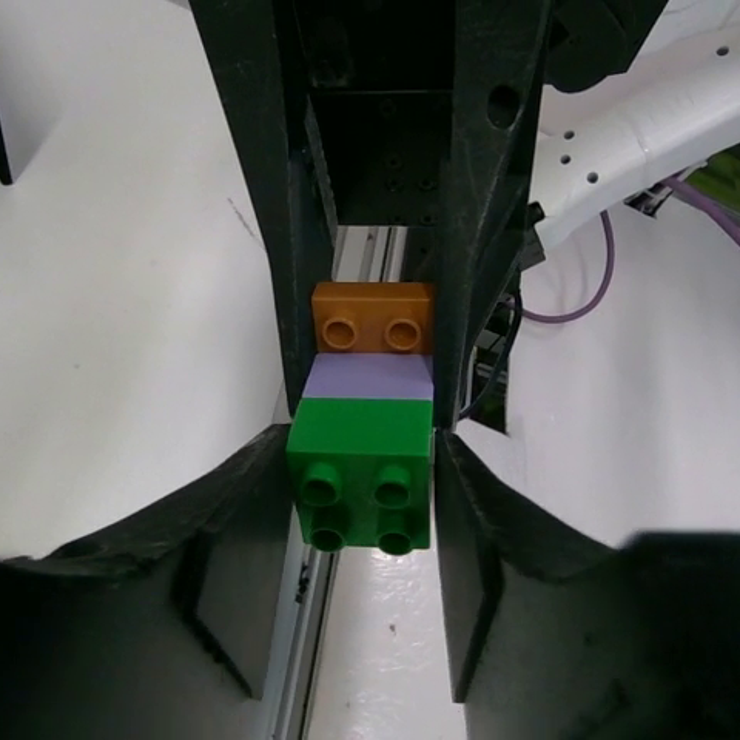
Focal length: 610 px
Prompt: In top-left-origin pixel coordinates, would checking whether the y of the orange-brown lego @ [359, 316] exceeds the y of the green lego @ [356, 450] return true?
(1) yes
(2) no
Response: 2

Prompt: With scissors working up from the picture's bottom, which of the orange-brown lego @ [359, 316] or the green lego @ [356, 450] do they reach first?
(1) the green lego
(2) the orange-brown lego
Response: 1

